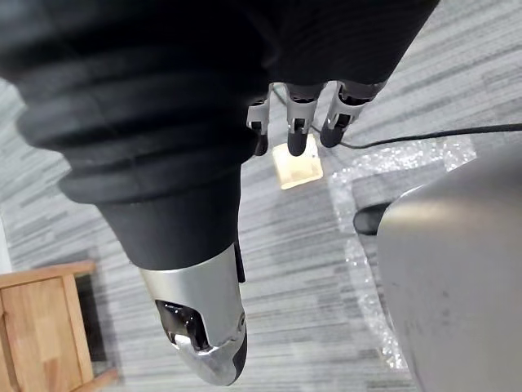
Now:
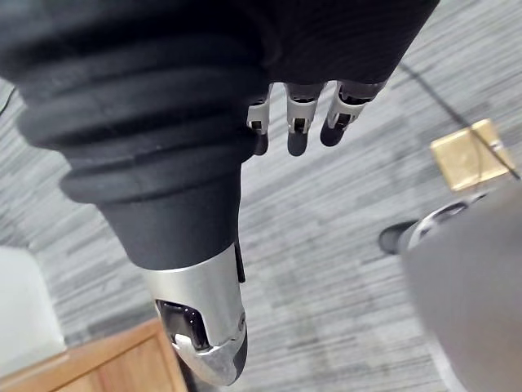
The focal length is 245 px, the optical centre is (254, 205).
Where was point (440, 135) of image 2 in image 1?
hidden
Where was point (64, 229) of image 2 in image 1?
[19, 184]
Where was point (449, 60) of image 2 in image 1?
hidden
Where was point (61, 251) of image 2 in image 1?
[16, 203]
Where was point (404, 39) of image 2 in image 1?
on the gripper
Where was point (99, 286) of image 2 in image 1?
[41, 237]
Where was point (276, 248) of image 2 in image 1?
hidden
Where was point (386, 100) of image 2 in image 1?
hidden
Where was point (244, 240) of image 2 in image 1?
hidden
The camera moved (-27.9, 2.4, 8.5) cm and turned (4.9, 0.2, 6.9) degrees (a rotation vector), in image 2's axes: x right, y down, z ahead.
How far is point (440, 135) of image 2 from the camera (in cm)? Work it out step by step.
Same point in image 1: hidden, so can't triangulate
Estimated depth: about 52.9 cm
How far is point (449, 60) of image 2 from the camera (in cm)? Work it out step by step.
Same point in image 1: hidden, so can't triangulate
Estimated depth: about 52.2 cm
